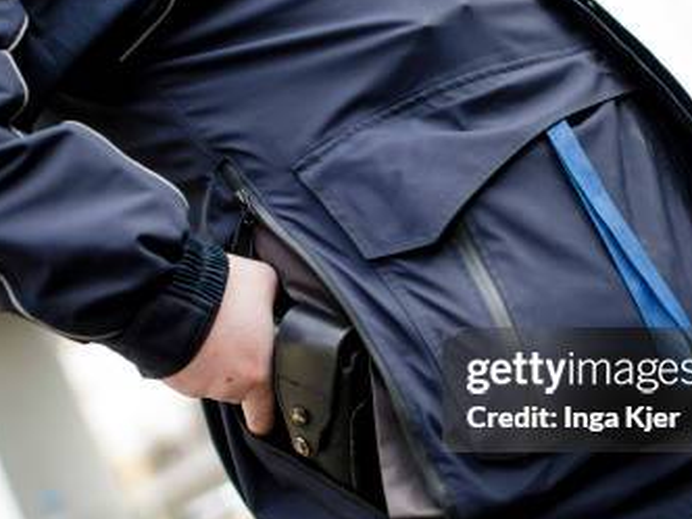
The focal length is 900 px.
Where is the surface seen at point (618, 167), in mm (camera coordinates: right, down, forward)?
(318, -107, 1058)

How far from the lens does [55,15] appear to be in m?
1.04

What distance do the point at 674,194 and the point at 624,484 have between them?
38 cm

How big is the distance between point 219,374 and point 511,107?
0.45 m

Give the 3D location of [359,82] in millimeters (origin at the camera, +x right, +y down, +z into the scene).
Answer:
(15, -202, 1025)

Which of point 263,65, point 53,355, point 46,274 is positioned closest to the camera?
point 46,274

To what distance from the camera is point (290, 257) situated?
1.01 m

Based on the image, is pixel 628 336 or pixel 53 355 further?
pixel 53 355

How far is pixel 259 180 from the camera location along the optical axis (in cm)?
102

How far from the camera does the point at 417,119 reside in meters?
1.03

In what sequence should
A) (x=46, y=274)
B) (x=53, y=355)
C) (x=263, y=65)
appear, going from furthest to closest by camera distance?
(x=53, y=355), (x=263, y=65), (x=46, y=274)

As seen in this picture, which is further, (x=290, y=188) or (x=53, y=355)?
(x=53, y=355)

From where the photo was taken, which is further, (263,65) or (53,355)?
(53,355)

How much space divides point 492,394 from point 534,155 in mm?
280

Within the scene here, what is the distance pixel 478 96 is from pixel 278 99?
23cm

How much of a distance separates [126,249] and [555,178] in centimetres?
48

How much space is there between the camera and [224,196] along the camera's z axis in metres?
1.07

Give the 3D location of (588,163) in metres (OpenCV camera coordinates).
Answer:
(0.28, -0.11, 1.03)

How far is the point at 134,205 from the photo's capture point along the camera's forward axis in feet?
3.02

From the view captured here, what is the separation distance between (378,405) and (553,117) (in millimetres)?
386

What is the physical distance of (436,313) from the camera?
3.09 feet

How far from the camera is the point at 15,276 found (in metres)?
0.91

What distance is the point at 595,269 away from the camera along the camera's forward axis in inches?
38.8
